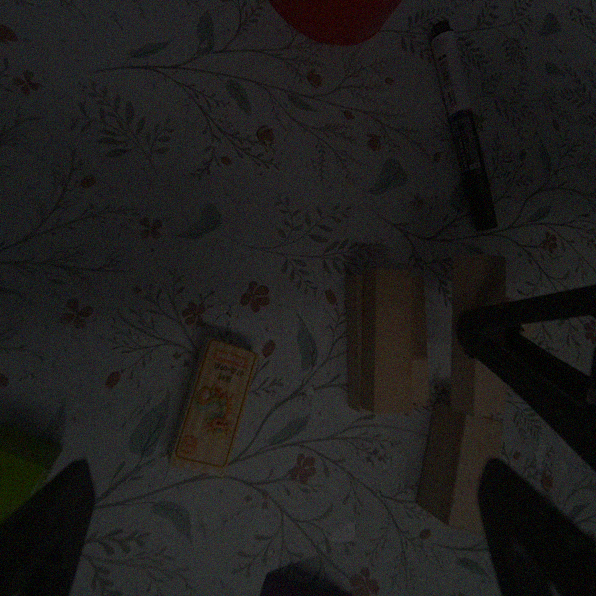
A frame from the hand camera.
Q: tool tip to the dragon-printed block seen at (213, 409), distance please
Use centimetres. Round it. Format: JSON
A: {"result_cm": 11}
